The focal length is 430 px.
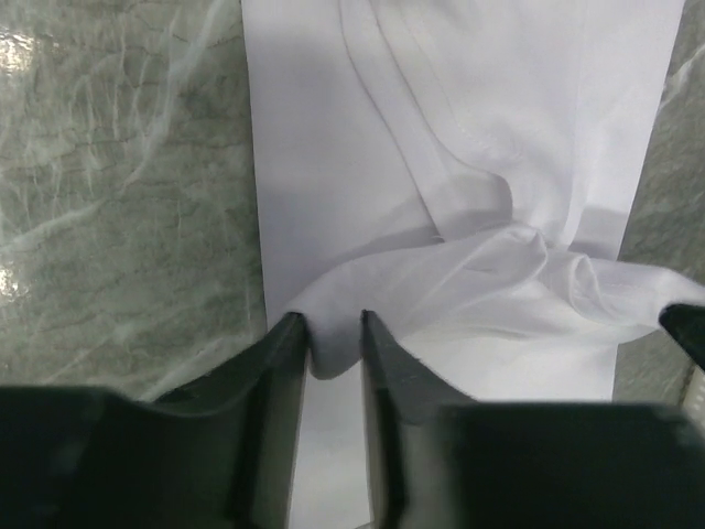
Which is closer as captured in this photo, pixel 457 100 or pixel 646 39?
pixel 457 100

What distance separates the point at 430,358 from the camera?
0.233 m

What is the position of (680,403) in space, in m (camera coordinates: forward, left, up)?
(0.437, -0.338, -0.140)

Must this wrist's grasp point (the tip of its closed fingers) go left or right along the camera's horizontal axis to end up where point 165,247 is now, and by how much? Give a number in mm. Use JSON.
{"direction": "left", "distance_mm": 60}

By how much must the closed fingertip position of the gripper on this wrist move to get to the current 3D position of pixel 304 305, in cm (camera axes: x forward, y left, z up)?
(2.0, 1.2, 0.3)

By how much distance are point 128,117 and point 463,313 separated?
0.154 m

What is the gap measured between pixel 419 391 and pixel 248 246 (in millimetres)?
107

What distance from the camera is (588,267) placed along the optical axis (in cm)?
19.8

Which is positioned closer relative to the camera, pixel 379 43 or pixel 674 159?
pixel 379 43

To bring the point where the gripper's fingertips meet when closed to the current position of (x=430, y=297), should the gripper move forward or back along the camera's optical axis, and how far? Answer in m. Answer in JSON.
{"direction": "forward", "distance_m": 0.031}

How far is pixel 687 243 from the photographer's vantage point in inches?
13.07

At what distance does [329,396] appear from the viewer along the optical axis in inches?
8.28

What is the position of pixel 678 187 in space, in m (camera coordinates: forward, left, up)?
(0.299, -0.230, 0.056)

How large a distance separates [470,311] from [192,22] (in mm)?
157

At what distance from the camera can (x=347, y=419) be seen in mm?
222

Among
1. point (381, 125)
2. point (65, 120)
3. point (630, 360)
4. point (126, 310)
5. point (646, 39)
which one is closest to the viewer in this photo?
point (65, 120)

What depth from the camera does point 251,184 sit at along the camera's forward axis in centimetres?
15.9

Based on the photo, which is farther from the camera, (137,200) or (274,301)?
(274,301)

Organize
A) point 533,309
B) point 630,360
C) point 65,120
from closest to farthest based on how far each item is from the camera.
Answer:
point 65,120 < point 533,309 < point 630,360

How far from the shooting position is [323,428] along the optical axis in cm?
21.6

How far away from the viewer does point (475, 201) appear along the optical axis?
0.203 meters

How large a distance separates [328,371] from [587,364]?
23.2cm

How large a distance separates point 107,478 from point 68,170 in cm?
12.5

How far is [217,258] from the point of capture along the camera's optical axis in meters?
0.163

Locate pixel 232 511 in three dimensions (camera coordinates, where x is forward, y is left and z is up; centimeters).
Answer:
(7.1, 2.0, -4.0)

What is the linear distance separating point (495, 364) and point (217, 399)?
0.731ft

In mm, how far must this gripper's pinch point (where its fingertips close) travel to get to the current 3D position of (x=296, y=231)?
44
